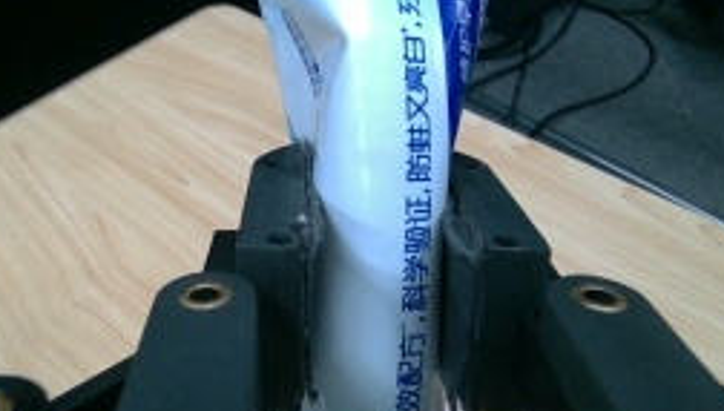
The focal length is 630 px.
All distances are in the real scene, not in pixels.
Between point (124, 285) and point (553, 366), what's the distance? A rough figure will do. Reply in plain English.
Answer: The distance is about 33 centimetres.
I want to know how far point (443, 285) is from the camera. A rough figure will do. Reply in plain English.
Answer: Approximately 9 centimetres.
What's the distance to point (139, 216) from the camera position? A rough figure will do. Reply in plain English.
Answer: Depth: 39 centimetres.
